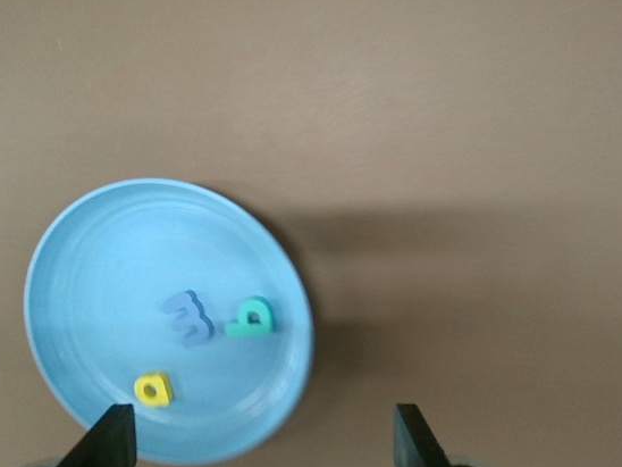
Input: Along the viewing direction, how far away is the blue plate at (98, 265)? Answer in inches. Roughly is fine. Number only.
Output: 12
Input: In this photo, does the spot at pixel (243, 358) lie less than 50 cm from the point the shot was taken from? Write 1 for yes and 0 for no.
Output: 1
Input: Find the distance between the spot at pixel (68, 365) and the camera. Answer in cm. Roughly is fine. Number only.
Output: 30
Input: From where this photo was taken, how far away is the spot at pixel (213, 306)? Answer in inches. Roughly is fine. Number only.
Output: 12
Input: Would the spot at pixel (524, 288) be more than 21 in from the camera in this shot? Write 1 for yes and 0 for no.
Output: 0
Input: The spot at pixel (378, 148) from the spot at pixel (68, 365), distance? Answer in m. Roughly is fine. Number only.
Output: 0.26
